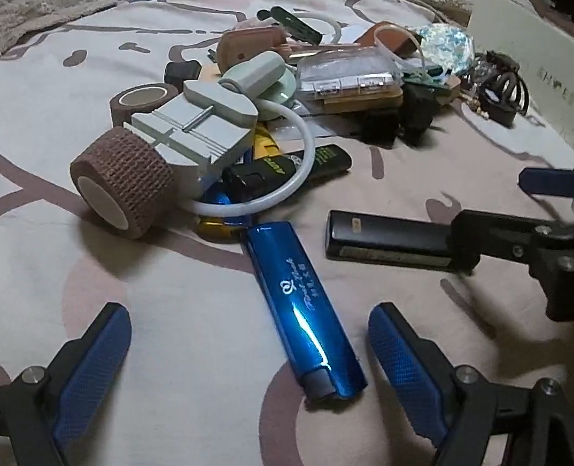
The distance between the lens and the point at (316, 260) is 6 inches.
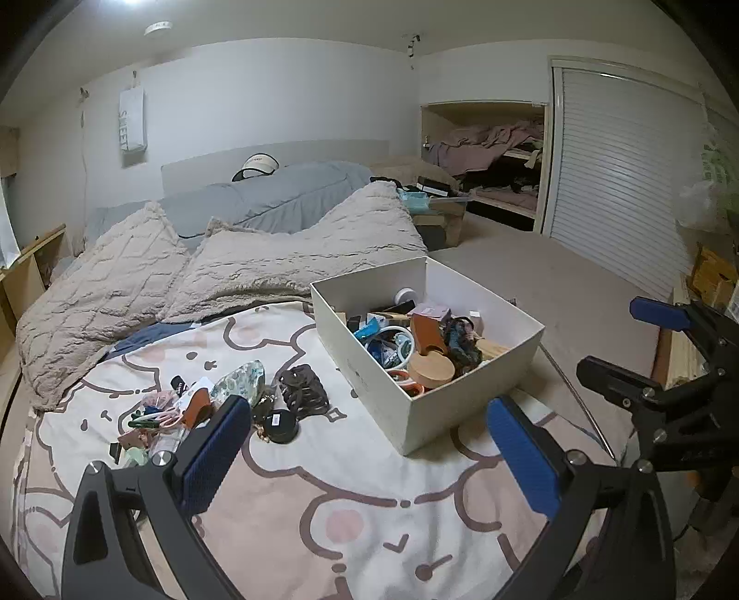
The distance between the lens and the point at (548, 187) is 36 inches.
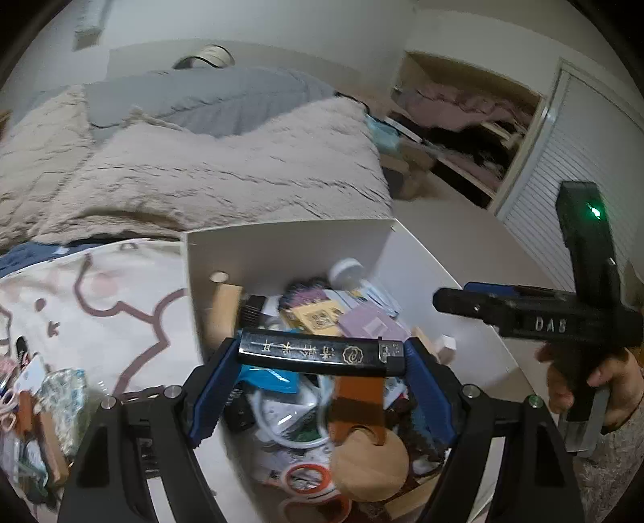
The distance between the lens and the point at (131, 291) is 10 inches.
